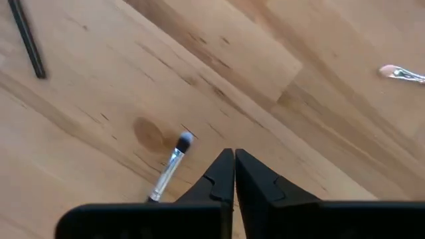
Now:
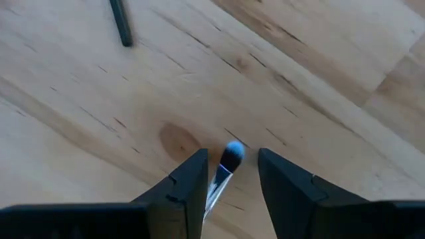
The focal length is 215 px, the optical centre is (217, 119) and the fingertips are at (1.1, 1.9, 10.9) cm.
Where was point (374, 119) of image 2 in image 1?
[277, 120]
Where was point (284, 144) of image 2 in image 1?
[220, 135]
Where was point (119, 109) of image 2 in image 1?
[105, 106]
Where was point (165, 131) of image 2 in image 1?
[138, 124]
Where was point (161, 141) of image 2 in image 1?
[134, 131]
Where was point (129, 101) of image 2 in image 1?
[113, 101]
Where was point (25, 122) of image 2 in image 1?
[27, 114]
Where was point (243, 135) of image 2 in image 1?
[192, 128]
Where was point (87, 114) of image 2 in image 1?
[79, 109]
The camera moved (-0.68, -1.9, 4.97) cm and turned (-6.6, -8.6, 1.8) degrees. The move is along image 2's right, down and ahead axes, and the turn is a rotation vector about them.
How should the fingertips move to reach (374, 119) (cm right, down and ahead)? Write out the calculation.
Same point in image 1: (277, 120)
Lens distortion: small
With the camera's turn undone = (277, 120) rotated by (6.6, 8.6, -1.8) degrees = (314, 92)
Parallax in x = 314 − 374 = -60 px
Pixels from centre = 314 − 217 = 97 px
Depth = (focal length × move right − pixels from centre × move ahead) ÷ parallax = (215 × (-0.68) − 97 × 4.97) ÷ (-60) = (-146.2 − 482.09) ÷ (-60) = -628.29 ÷ (-60) = 10.5 cm
Right of the camera = (x − centre x) × depth ÷ focal length = (374 − 217) × 10.5 ÷ 215 = 7.7 cm
Down from the camera = (y − centre y) × depth ÷ focal length = (119 − 119) × 10.5 ÷ 215 = 0.0 cm
Offset = (right, down, depth) − fingertips = (7.7, 0.0, 10.5) − (1.1, 1.9, 10.9) = (6.6, -1.9, -0.4) cm
Is that point where the fingertips would close? no
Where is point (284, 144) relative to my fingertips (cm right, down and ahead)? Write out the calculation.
Same point in image 1: (220, 135)
Lens distortion: small
With the camera's turn undone = (220, 135) rotated by (6.6, 8.6, -1.8) degrees = (253, 110)
Parallax in y = 110 − 144 = -34 px
Pixels from centre = 110 − 119 = -9 px
Depth = (focal length × move down − pixels from centre × move ahead) ÷ parallax = (215 × (-1.9) − (-9) × 4.97) ÷ (-34) = (-408.5 − (-44.73)) ÷ (-34) = -363.77 ÷ (-34) = 10.7 cm
Right of the camera = (x − centre x) × depth ÷ focal length = (284 − 217) × 10.7 ÷ 215 = 3.3 cm
Down from the camera = (y − centre y) × depth ÷ focal length = (144 − 119) × 10.7 ÷ 215 = 1.2 cm
Offset = (right, down, depth) − fingertips = (3.3, 1.2, 10.7) − (1.1, 1.9, 10.9) = (2.2, -0.7, -0.2) cm
Is that point where the fingertips would close? maybe
